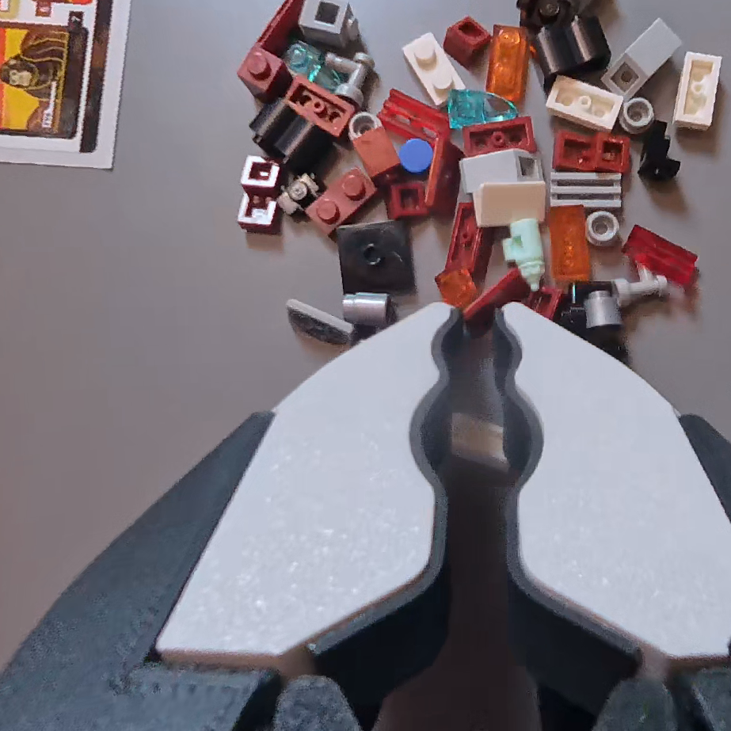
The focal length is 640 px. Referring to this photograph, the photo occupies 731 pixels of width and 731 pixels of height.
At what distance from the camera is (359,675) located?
2.79 inches

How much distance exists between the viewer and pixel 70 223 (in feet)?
0.551

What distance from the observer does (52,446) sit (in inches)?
6.54

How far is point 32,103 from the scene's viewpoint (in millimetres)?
171

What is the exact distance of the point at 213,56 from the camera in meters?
0.162

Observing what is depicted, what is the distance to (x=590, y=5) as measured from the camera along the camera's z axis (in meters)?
0.142

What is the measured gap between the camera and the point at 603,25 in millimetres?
142

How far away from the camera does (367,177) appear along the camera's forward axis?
149 mm

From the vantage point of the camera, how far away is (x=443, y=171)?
14.2 centimetres
